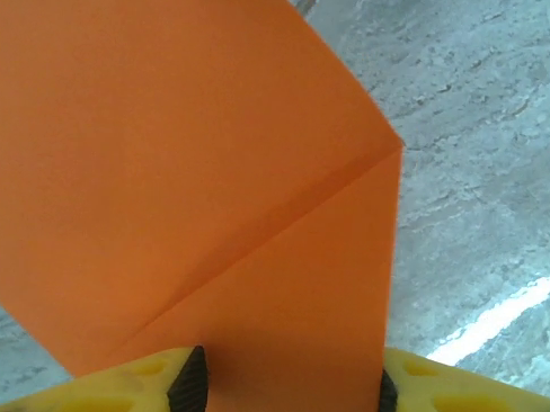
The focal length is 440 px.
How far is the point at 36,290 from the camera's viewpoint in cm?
10.5

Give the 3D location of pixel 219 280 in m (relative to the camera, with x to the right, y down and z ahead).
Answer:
(-0.011, 0.015, 0.086)

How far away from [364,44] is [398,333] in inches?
3.14

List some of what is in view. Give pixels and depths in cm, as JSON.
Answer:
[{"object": "paper", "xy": [136, 126], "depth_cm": 8.8}]

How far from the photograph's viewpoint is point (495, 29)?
120mm

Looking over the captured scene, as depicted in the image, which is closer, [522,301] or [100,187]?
[100,187]

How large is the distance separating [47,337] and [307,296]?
7.0 centimetres

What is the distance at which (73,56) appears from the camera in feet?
0.282

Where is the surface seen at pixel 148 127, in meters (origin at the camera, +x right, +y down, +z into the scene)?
(-0.025, -0.016, 0.088)

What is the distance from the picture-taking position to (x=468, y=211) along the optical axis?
4.69 inches

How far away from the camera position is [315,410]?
85 mm

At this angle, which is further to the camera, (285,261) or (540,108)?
(540,108)

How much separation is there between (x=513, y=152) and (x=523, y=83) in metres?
0.019

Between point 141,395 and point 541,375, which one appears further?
point 541,375

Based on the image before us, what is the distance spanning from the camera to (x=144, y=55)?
8.3 cm

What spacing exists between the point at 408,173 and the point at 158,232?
0.068 meters

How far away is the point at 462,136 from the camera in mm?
120

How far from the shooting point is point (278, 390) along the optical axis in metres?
0.086
